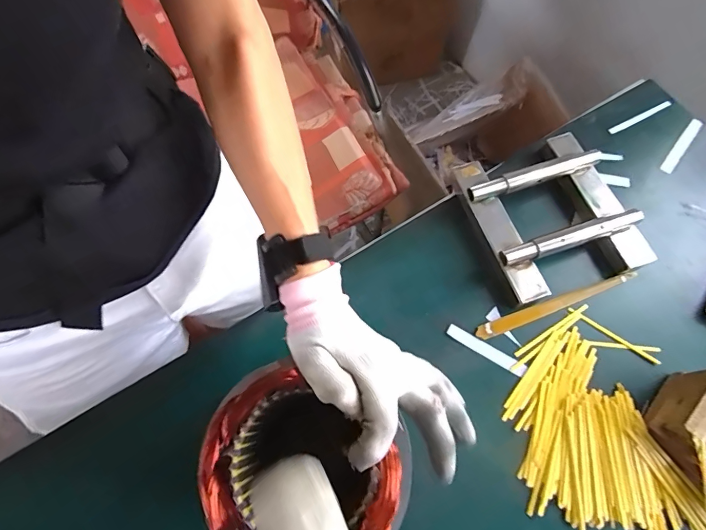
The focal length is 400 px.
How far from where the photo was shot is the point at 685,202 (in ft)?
1.797

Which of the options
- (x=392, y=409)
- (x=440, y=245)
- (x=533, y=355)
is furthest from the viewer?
(x=440, y=245)

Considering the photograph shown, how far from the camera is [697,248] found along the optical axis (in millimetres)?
527

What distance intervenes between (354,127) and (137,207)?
0.599m

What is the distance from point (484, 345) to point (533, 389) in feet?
0.224

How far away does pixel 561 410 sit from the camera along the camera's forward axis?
450 millimetres

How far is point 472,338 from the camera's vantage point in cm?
48.0

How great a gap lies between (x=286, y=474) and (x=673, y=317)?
1.635ft

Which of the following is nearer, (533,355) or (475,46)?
(533,355)

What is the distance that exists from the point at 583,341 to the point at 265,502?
16.12 inches

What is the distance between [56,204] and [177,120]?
4.87 inches

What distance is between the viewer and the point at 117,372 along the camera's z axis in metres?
0.488

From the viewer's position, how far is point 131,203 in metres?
0.311

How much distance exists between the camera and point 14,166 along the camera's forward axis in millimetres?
239

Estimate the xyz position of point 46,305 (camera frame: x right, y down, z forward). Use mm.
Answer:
(-240, 32, 306)

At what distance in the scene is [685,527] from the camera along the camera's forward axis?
1.358ft

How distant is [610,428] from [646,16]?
4.369 feet

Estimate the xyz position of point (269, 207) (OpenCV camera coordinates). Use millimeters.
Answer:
(-67, -46, 318)

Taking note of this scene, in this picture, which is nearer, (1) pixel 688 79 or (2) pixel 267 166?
(2) pixel 267 166

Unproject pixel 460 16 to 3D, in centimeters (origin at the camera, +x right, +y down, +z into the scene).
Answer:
(34.8, -80.8, 132.0)

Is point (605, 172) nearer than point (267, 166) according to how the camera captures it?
No

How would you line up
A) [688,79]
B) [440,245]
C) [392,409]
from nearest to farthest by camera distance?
1. [392,409]
2. [440,245]
3. [688,79]

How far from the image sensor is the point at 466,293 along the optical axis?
0.498 m
